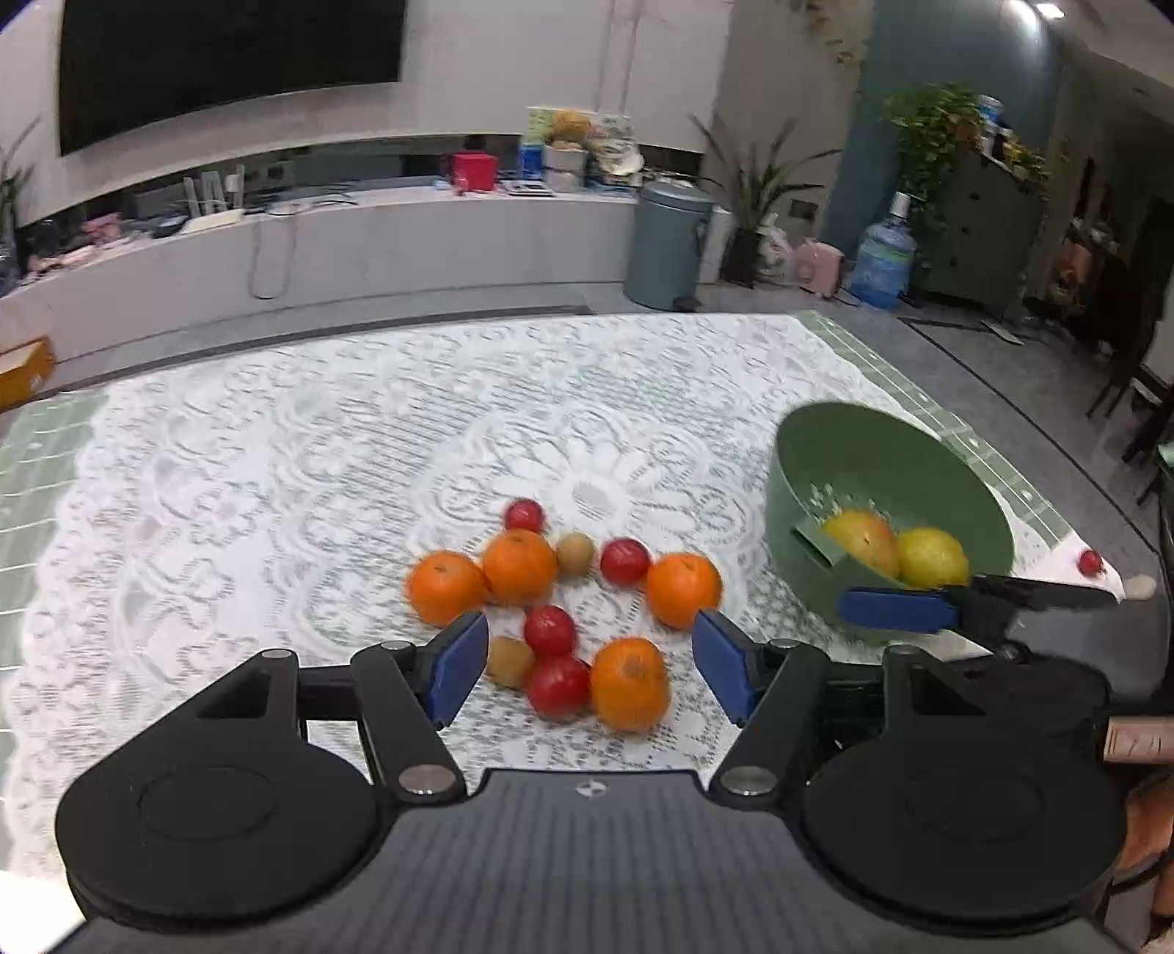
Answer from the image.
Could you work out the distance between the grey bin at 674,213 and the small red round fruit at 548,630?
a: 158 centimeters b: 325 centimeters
a
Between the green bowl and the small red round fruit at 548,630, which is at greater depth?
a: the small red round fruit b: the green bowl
b
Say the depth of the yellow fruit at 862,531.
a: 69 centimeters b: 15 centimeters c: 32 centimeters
c
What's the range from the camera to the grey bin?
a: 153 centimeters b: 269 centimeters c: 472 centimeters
a
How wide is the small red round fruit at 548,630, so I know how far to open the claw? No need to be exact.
3 centimeters
